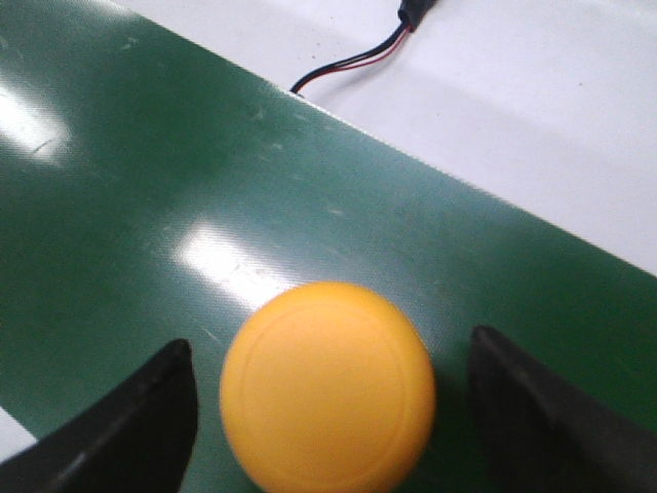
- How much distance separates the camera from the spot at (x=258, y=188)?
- 18.1 centimetres
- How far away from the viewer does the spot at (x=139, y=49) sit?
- 20.6 centimetres
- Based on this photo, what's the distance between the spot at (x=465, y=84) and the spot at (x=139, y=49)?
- 15.9 centimetres
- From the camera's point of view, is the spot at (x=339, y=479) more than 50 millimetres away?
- Yep
